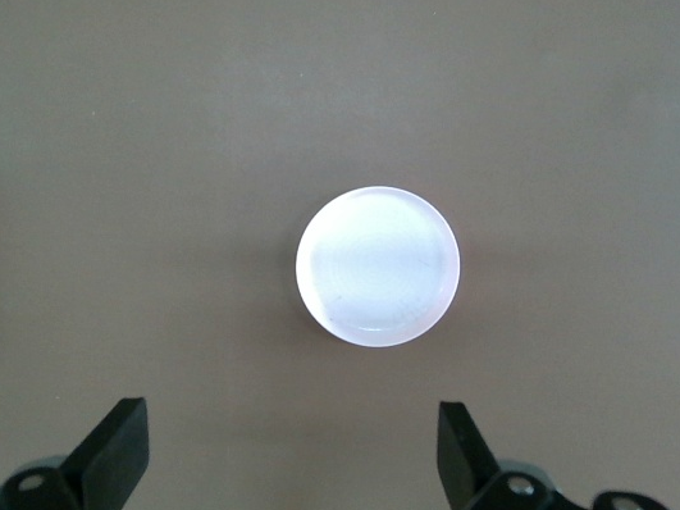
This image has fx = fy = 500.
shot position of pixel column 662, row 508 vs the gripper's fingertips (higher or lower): lower
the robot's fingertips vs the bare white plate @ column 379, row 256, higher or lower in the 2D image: lower
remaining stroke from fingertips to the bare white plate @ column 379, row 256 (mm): 410
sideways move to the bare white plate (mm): right 72
